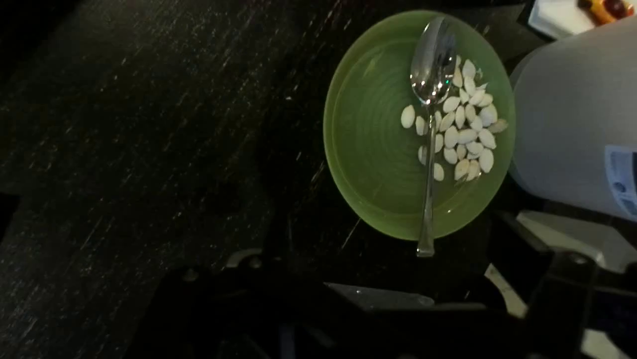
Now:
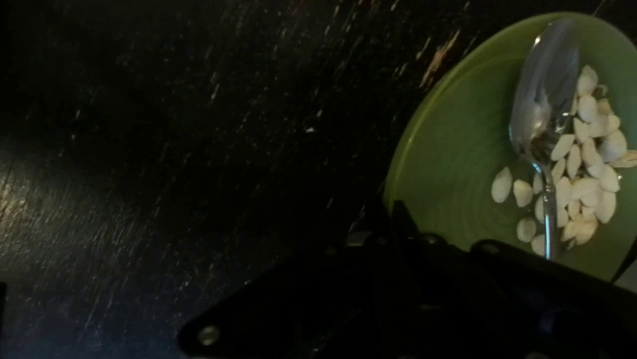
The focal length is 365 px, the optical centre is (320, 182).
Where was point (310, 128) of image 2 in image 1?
[289, 97]
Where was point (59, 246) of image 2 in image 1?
[79, 166]
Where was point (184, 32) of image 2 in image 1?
[212, 19]
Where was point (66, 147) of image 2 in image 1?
[109, 84]
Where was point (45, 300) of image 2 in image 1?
[51, 217]
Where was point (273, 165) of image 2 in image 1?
[260, 121]
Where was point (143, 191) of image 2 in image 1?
[159, 128]
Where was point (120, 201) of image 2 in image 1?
[140, 133]
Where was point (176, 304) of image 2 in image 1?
[167, 233]
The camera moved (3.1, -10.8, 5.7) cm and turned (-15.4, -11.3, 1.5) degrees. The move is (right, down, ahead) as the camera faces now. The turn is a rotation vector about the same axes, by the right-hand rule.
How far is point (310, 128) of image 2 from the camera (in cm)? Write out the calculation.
In image 1: (289, 97)
Lens distortion: small
Corrected for the turn = (289, 97) rotated by (15.4, 11.3, -1.5) degrees = (358, -17)
Parallax in y = -17 - 128 = -145 px
Pixels from centre = -17 - 182 = -199 px
Depth = (focal length * move down - pixels from centre * move ahead) / parallax = (365 * (-10.8) - (-199) * 5.7) / (-145) = (-3942 - (-1134.3)) / (-145) = -2807.7 / (-145) = 19.4 cm
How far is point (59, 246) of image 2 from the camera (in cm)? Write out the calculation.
In image 1: (79, 166)
Lens distortion: small
Corrected for the turn = (79, 166) rotated by (15.4, 11.3, -1.5) degrees = (162, 76)
Parallax in y = 76 - 246 = -170 px
Pixels from centre = 76 - 182 = -106 px
Depth = (focal length * move down - pixels from centre * move ahead) / parallax = (365 * (-10.8) - (-106) * 5.7) / (-170) = (-3942 - (-604.2)) / (-170) = -3337.8 / (-170) = 19.6 cm
